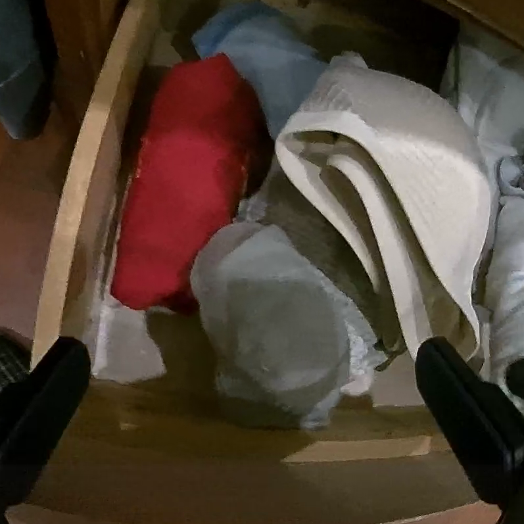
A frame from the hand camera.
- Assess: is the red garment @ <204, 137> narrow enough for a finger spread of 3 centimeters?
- No
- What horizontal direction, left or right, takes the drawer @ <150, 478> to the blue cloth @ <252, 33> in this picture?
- Right
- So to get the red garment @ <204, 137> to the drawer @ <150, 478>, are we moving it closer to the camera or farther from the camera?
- Closer
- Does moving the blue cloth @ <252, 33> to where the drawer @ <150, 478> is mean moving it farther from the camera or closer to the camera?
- Closer
